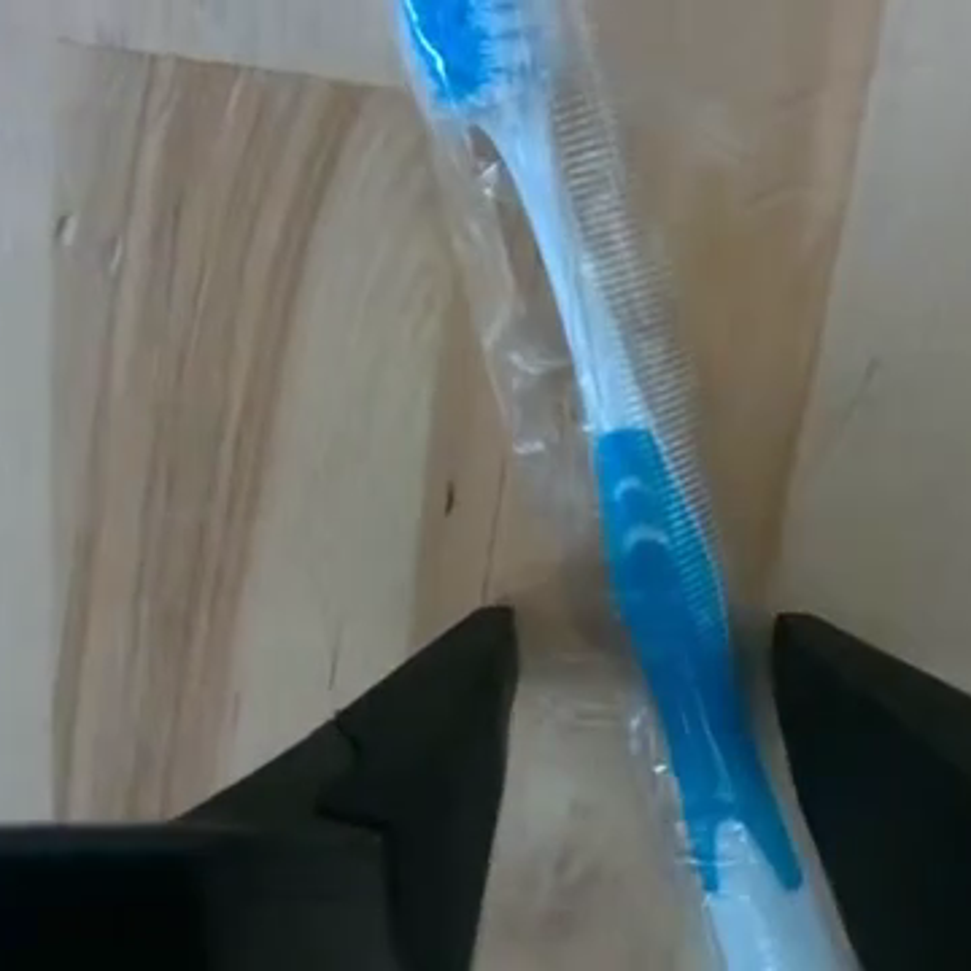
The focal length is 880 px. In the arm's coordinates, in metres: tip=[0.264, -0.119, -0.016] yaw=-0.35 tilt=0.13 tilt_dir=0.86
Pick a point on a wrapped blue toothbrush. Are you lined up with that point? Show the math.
Wrapped blue toothbrush: at (621, 486)
Going straight down, the gripper lands at: (644, 647)
Gap right in the image ~ -0.004 m
Gap up in the image ~ 0.023 m
Image right, in the arm's axes = (cos(yaw), sin(yaw)) = (cos(-0.35), sin(-0.35)) = (0.939, -0.343)
Image up, in the arm's axes = (-sin(yaw), cos(yaw)) = (0.343, 0.939)
Move = gap right * image right + gap up * image up = -0.004 * (0.939, -0.343) + 0.023 * (0.343, 0.939) = (0.004, 0.023) m
Target = tip + move = (0.264, -0.119) + (0.004, 0.023) = (0.268, -0.096) m
Length of the move = sqrt(0.004**2 + 0.023**2) = 0.023 m
Lined up (within 0.02 m)? 0.023 >= 0.02, so no
